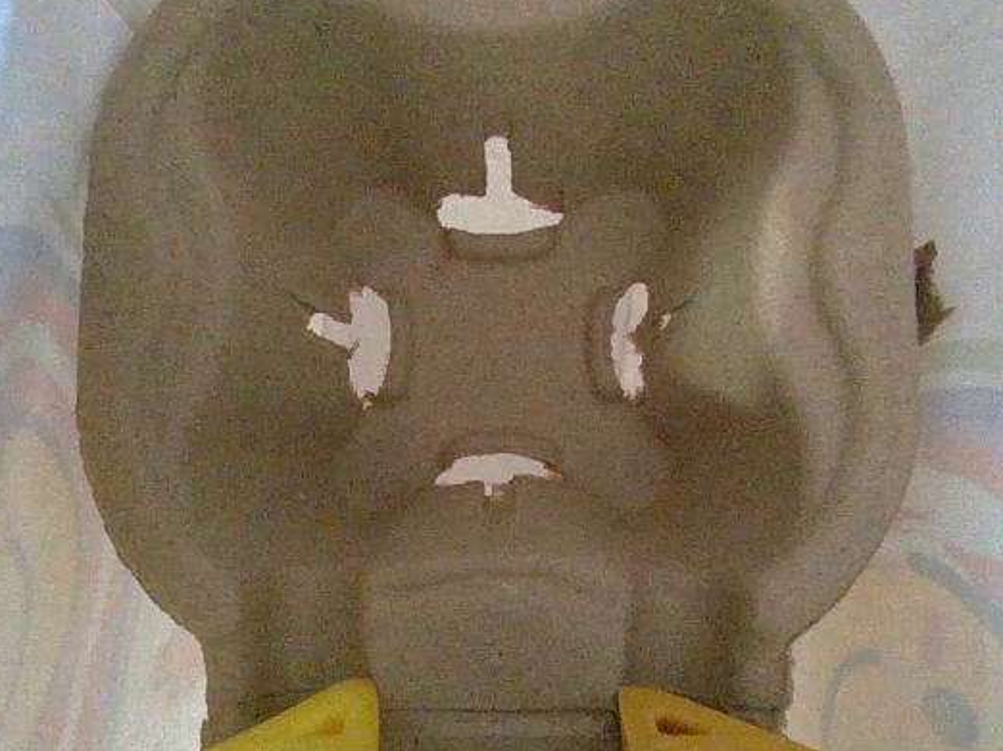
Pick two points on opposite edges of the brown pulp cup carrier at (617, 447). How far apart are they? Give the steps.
Physical span ~ 10.1 cm
Opposite edges: (81, 447), (913, 447)
Apparent span = 913 - 81 = 832 px
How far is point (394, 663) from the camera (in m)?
0.090
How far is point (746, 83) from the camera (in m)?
0.100
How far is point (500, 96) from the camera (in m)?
0.115
